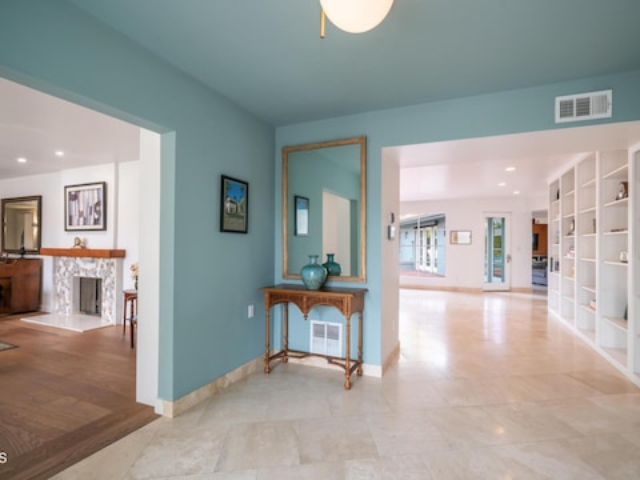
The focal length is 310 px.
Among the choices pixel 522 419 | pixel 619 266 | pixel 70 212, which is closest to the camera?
pixel 522 419

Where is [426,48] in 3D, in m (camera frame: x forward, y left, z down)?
(1.94, -0.71, -1.25)

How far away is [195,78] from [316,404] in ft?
8.90

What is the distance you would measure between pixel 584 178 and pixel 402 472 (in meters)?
4.52

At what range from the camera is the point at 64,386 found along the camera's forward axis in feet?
9.58

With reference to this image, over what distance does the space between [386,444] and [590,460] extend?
118 centimetres

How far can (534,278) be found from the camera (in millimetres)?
9820

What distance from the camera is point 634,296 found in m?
2.62

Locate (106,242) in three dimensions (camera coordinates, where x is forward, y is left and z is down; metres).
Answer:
(5.36, 3.38, 0.03)

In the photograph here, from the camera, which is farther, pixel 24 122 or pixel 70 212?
pixel 70 212

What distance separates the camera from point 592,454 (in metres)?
1.68

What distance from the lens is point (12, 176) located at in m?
6.51

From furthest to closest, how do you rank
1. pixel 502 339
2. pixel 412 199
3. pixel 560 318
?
pixel 412 199, pixel 560 318, pixel 502 339

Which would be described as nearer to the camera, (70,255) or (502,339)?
(502,339)

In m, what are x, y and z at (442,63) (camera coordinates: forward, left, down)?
(2.09, -0.88, -1.25)

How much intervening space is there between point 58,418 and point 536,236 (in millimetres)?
15056

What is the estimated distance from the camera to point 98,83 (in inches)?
74.6

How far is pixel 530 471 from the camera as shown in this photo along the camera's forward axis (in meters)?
1.58

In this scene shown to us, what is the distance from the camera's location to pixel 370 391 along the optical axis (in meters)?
2.62

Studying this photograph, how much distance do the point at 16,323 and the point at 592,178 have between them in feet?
28.5

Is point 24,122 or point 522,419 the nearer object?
point 522,419

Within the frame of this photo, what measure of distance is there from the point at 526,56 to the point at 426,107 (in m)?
0.89

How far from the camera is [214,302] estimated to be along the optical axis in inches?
106
